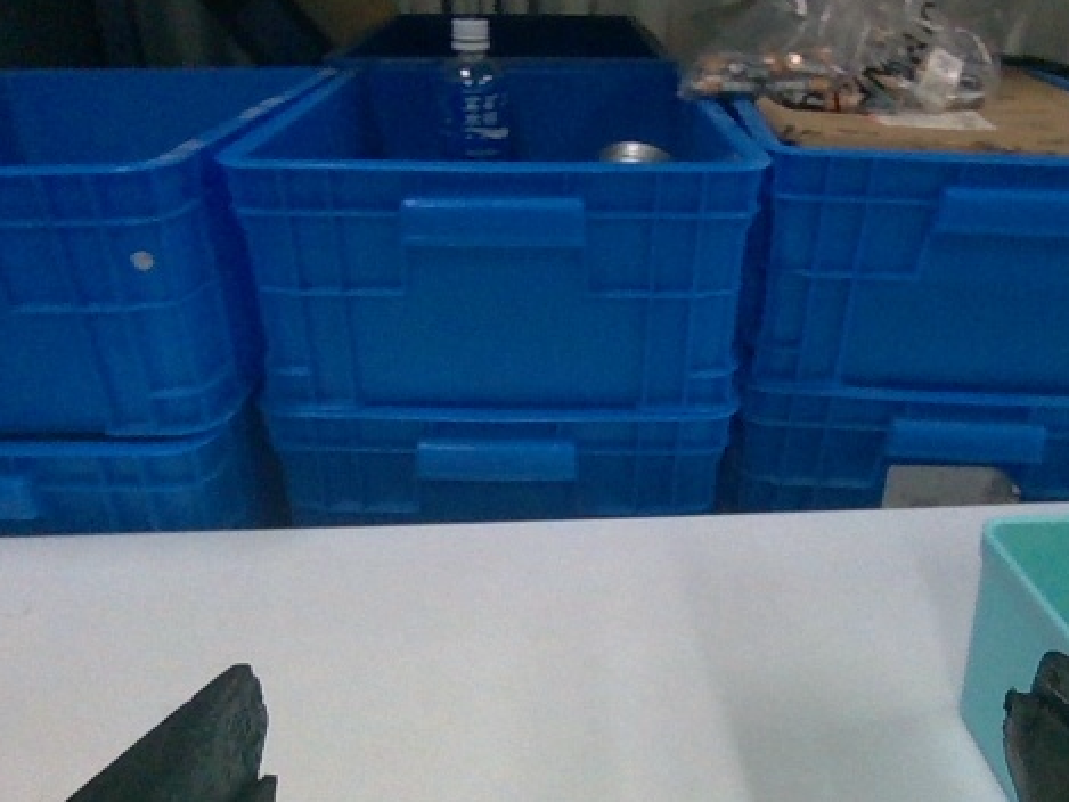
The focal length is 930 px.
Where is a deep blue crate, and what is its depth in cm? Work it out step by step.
Location: (555, 276)
Opposite edges: (247, 235), (744, 235)
Size in the image = 744 - 247 = 497 px
Actual size: about 29.2 cm
Depth = focal length * actual size / size in the image = 930 * 29.2 / 497 = 54.6 cm
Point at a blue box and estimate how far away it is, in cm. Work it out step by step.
Location: (377, 463)
Opposite edges: (283, 465), (716, 465)
Size in the image = 716 - 283 = 433 px
Actual size: about 29.1 cm
Depth = focal length * actual size / size in the image = 930 * 29.1 / 433 = 62.5 cm
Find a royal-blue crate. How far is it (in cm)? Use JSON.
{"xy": [33, 263], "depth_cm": 49.7}
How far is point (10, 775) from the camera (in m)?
0.412
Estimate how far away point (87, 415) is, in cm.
54.6
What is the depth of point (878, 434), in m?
0.651
